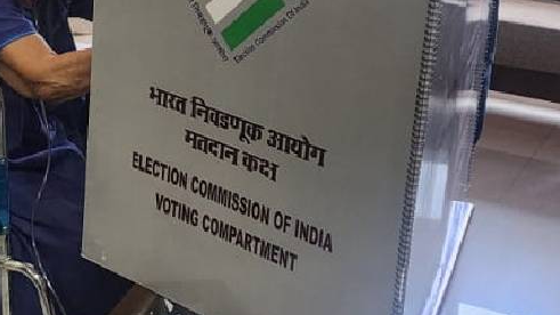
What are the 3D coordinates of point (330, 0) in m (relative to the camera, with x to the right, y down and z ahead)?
(0.04, -0.13, 1.04)

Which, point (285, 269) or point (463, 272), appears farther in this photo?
point (463, 272)

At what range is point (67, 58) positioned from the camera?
180 centimetres

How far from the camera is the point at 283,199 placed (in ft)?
3.72

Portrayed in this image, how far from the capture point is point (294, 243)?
3.75 feet

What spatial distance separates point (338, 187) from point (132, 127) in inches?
9.8

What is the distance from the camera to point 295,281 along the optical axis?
3.81 ft

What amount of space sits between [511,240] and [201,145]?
2.04 metres

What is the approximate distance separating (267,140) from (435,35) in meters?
0.20

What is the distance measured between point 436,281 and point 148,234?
35 cm

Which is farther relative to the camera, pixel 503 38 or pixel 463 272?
pixel 503 38

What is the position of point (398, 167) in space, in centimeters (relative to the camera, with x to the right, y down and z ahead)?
(10, 1, 106)

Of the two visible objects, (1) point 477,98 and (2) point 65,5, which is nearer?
(1) point 477,98

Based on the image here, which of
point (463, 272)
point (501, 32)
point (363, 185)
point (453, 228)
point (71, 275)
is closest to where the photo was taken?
point (363, 185)

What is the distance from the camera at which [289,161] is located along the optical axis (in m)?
1.12

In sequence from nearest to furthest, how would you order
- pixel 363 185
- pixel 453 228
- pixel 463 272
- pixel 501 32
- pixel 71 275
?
pixel 363 185, pixel 453 228, pixel 71 275, pixel 463 272, pixel 501 32

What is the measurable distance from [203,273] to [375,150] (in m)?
0.26

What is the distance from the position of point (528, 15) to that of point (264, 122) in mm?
2702

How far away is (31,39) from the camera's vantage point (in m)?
1.83

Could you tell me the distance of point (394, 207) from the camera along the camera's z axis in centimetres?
108

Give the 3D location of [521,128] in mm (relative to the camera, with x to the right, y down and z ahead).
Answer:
(757, -94, 3934)

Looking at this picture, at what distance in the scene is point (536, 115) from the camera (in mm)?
4057

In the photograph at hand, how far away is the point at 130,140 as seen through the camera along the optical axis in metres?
1.24
